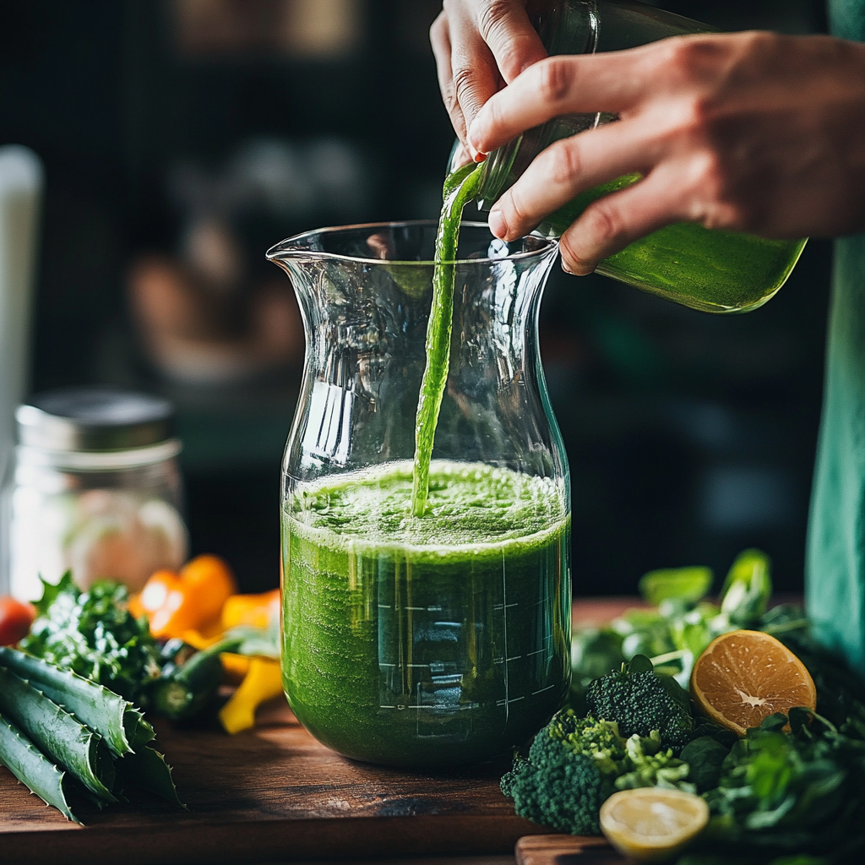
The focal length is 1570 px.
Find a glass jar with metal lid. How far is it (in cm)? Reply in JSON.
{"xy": [95, 490], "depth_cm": 87.7}
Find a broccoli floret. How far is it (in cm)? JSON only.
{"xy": [584, 771], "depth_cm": 60.7}
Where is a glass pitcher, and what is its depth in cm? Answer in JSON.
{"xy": [483, 529], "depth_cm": 63.6}
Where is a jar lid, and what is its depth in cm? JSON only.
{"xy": [95, 420], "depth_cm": 87.2}
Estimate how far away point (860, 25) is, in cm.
69.1
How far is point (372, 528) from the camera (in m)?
0.636
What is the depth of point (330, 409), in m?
0.649
